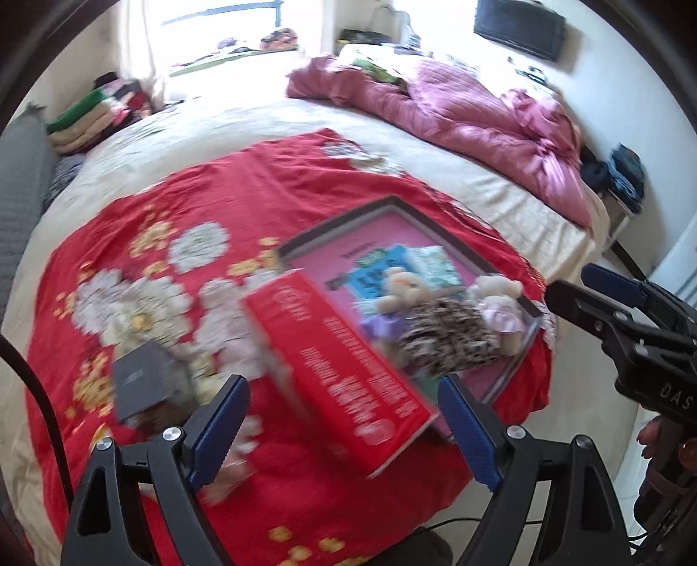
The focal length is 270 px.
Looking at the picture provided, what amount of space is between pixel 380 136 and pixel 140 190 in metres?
0.68

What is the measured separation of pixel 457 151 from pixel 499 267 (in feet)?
1.51

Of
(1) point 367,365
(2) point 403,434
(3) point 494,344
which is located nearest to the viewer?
(2) point 403,434

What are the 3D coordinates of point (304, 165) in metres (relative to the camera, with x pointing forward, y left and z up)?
(0.496, 0.086, 0.288)

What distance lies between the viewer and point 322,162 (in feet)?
1.66

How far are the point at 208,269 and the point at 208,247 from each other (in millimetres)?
51

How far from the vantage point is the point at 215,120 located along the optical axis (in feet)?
2.46

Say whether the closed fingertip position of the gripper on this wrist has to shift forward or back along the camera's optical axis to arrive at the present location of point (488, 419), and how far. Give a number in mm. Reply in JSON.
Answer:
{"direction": "back", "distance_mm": 52}

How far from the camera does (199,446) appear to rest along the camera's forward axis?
0.07 m

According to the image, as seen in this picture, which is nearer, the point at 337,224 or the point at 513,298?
the point at 513,298

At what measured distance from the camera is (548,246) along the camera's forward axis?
1.424 feet

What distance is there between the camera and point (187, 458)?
6.2 centimetres

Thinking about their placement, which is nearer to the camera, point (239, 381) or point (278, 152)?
point (239, 381)

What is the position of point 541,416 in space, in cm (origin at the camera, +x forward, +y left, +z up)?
(71.6, -71.0, -40.5)

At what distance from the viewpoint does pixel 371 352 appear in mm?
208

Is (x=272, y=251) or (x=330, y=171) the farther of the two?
(x=330, y=171)

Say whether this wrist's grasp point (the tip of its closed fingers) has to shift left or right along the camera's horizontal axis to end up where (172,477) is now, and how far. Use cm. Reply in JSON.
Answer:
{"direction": "left", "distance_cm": 4.8}

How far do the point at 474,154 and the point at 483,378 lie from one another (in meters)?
0.63

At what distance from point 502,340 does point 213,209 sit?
1.634 ft

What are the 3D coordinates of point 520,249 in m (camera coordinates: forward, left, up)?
(0.415, -0.325, 0.103)

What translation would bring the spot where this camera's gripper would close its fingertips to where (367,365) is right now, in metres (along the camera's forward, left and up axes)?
(0.070, -0.016, -0.012)

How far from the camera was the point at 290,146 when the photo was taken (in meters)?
0.56

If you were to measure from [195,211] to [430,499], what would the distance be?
0.57 meters

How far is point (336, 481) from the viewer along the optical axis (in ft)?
0.69

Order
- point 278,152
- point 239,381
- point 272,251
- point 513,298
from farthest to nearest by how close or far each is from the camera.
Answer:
point 278,152
point 272,251
point 513,298
point 239,381

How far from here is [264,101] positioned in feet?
2.89

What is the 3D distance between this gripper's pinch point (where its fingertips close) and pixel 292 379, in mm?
76
